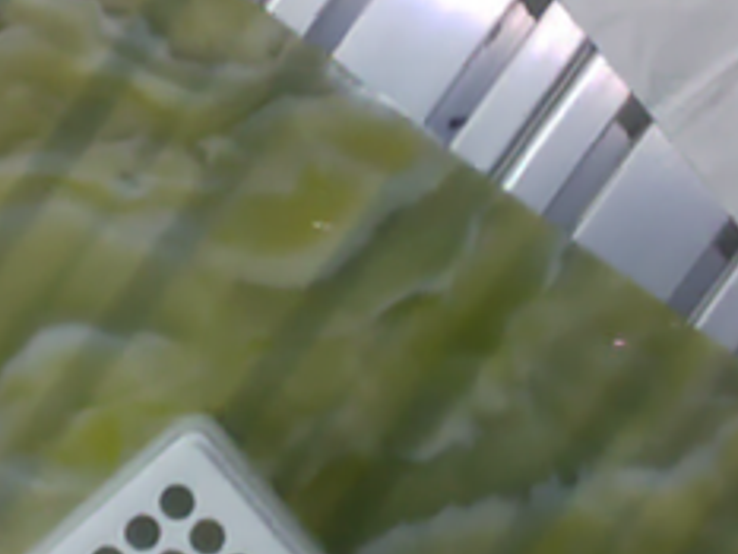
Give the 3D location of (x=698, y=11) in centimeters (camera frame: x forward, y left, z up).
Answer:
(39.0, -8.6, 7.0)

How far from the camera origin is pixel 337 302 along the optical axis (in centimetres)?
37.8

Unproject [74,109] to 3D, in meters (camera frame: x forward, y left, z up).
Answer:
(0.374, 0.078, 0.045)

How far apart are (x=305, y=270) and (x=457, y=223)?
0.042m

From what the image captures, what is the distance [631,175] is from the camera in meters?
0.387

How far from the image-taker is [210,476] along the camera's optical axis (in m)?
0.317

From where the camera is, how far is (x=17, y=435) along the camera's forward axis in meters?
0.369

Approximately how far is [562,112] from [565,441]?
0.285ft

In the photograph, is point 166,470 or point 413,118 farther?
point 413,118

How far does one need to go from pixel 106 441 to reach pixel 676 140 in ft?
0.557

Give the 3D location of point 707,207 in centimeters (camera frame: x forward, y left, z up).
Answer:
(38.8, -8.8, 1.8)

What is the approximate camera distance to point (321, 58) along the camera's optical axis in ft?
1.249

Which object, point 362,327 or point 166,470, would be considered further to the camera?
point 362,327

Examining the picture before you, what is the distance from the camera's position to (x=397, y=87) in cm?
38.3

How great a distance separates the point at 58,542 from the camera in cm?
31.8

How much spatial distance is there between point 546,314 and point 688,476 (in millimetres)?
56

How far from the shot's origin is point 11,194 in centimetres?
37.2

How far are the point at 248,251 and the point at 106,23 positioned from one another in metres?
0.071

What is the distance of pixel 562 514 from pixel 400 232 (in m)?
0.085

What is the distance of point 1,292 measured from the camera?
14.58 inches

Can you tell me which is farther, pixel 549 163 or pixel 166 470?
pixel 549 163
